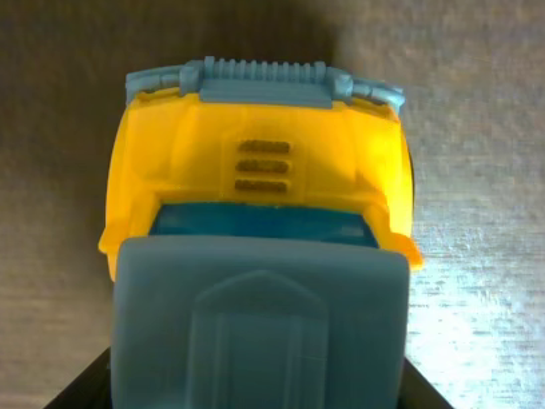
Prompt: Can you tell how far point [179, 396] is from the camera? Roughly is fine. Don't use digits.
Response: six centimetres

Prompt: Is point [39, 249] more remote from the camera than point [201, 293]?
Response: yes

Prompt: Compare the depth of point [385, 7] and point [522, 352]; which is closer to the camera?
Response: point [385, 7]

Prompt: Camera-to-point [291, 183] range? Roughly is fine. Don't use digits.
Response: eight centimetres

